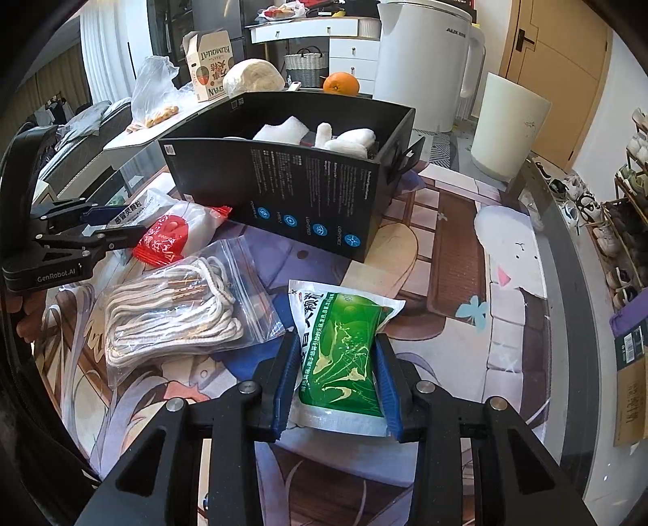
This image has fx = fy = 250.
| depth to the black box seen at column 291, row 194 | 0.139 metres |
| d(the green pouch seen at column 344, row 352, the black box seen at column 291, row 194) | 0.093 metres |
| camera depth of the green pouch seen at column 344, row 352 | 0.104 metres |
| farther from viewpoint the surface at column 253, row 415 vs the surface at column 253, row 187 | the surface at column 253, row 187 |
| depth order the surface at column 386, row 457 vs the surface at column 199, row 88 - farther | the surface at column 199, row 88 |
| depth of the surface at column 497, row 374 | 0.121 metres |
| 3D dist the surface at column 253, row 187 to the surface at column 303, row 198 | 0.037 metres |
